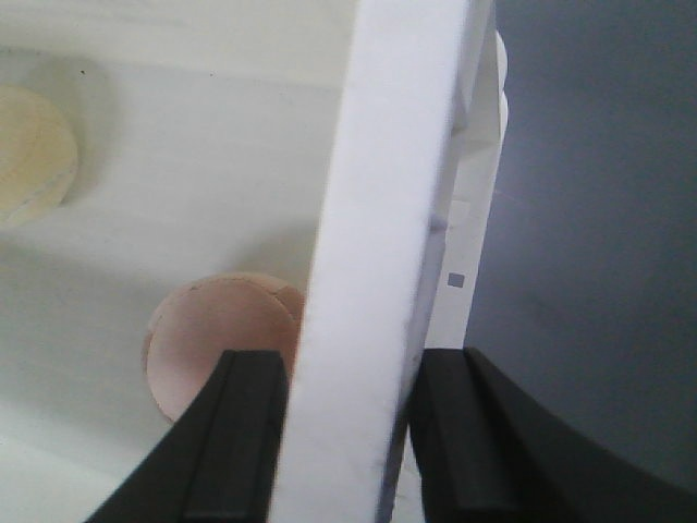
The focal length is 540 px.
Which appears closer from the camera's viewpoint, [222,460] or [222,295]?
[222,460]

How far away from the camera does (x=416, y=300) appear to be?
76mm

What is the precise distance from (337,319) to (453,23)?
0.146 feet

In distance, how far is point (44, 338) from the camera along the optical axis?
1.145 feet

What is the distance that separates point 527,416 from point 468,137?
0.458 ft

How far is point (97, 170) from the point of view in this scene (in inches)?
13.42

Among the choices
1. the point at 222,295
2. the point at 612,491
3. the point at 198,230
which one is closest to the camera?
the point at 612,491

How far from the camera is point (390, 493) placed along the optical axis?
86 mm

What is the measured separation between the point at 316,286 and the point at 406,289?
13mm

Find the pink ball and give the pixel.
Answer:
(217, 327)

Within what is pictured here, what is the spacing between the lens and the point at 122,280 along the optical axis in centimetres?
33.6

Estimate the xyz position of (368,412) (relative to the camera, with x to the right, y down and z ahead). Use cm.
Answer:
(0.3, 2.3, 7.5)

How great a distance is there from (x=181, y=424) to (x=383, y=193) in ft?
0.156

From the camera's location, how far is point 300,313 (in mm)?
224

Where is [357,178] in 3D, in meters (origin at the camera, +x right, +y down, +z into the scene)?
(0.001, -0.010, 0.077)

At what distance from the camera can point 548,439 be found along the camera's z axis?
0.251ft

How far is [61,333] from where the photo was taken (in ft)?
1.134
